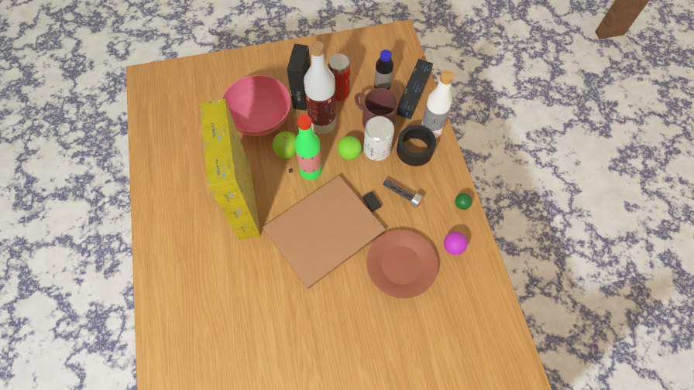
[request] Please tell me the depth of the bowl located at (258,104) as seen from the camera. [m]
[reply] 1.35
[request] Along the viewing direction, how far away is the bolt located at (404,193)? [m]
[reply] 1.21
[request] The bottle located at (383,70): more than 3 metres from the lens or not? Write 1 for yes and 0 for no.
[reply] 0
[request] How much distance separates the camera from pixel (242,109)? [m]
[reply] 1.34
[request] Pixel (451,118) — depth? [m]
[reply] 2.26
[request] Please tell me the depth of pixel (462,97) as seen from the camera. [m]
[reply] 2.31
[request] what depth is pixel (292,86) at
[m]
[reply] 1.26
